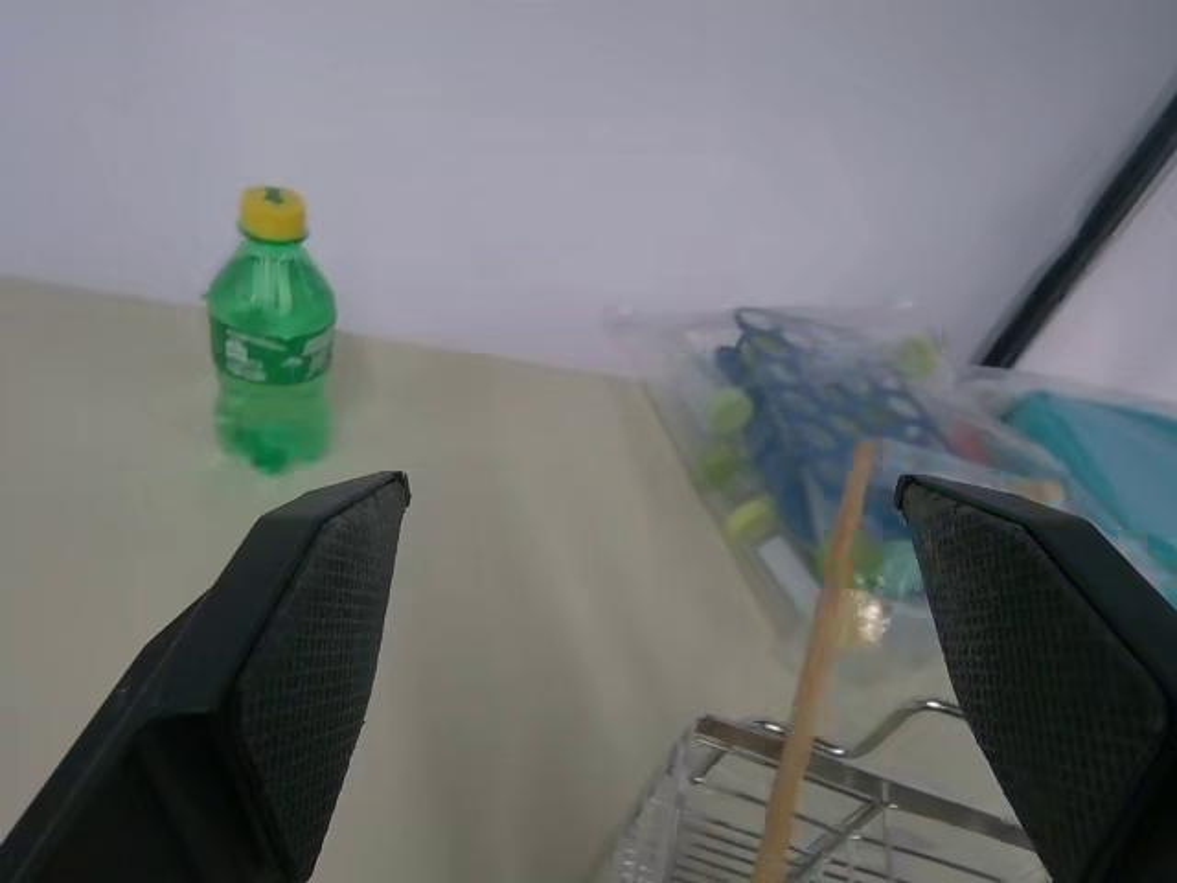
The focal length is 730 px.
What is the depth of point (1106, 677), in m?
0.06
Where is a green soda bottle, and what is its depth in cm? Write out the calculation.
Location: (271, 333)
Endpoints: (210, 330), (333, 330)
Span in pixels = 333 - 210 = 123 px
Actual span ≈ 6.1 cm
Distance = focal length * actual span / span in pixels = 730 * 6.1 / 123 = 36.2 cm
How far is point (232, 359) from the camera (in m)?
0.38
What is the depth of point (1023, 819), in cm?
7.4
